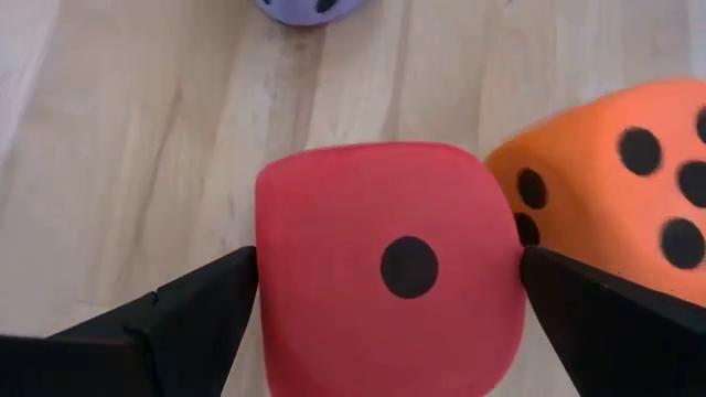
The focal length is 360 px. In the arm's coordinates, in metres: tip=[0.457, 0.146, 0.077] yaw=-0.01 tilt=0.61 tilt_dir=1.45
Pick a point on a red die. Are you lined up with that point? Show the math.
Red die: at (391, 248)
Going straight down, the gripper lands at: (391, 262)
Error right in the image ≈ -0.002 m
Error up in the image ≈ 0.003 m
Image right, in the arm's axes = (cos(yaw), sin(yaw)) = (cos(-0.01), sin(-0.01)) = (1.000, -0.010)
Image up, in the arm's axes = (-sin(yaw), cos(yaw)) = (0.010, 1.000)
Move = error right · image right + error up · image up = -0.002 · (1.000, -0.010) + 0.003 · (0.010, 1.000) = (-0.002, 0.003) m
Goal = tip + move = (0.457, 0.146) + (-0.002, 0.003) = (0.455, 0.149) m
Length of the move = √((-0.002)² + 0.003²) = 0.004 m
Lined up (within 0.02 m)? 0.004 < 0.02, so yes
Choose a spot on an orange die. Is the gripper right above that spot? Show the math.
Orange die: at (599, 172)
Going straight down, the gripper lands at: (391, 262)
Error right in the image ≈ 0.066 m
Error up in the image ≈ 0.029 m
Image right, in the arm's axes = (cos(yaw), sin(yaw)) = (cos(-0.01), sin(-0.01)) = (1.000, -0.010)
Image up, in the arm's axes = (-sin(yaw), cos(yaw)) = (0.010, 1.000)
Move = error right · image right + error up · image up = 0.066 · (1.000, -0.010) + 0.029 · (0.010, 1.000) = (0.066, 0.028) m
Goal = tip + move = (0.457, 0.146) + (0.066, 0.028) = (0.523, 0.174) m
Length of the move = √(0.066² + 0.028²) = 0.072 m
Lined up (within 0.02 m)? 0.072 ≥ 0.02, so no
